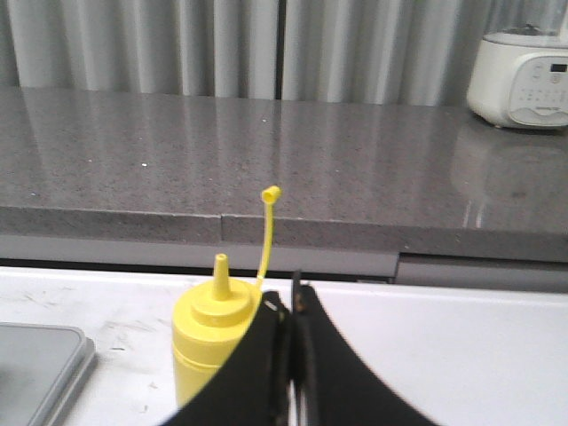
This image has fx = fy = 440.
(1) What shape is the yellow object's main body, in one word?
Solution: Cylindrical
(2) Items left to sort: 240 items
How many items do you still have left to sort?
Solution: 240 items
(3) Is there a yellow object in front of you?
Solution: Yes, there is.
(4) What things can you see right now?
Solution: A yellow container-like object, dark gripper fingers, a grey tray-like object, a white appliance, a countertop and a white surface.
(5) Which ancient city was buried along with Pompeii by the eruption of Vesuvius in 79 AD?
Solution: Herculaneum
(6) From the camera's point of view, is pixel [421, 284] or the white appliance @ [524, 75] farther away?
Solution: white appliance @ [524, 75]
